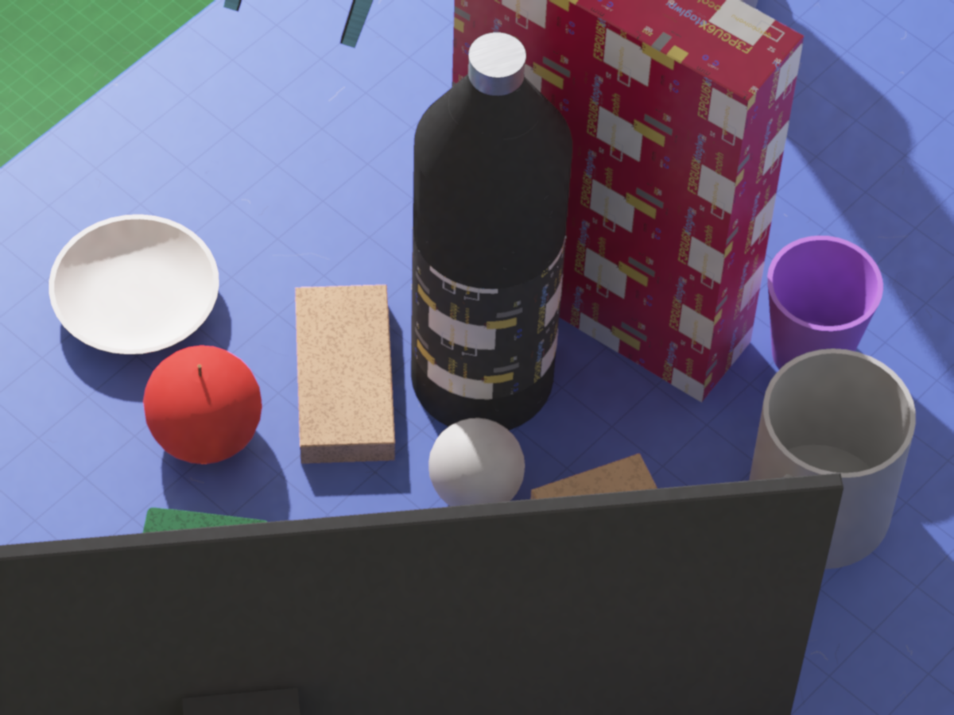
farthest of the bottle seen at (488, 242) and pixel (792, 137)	Pixel (792, 137)
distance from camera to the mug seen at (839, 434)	1.9 m
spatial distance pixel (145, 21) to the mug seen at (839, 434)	1.4 m
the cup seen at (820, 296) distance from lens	2.0 m
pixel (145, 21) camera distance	3.2 m
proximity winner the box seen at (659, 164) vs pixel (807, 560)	Pixel (807, 560)
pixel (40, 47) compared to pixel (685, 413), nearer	Pixel (685, 413)
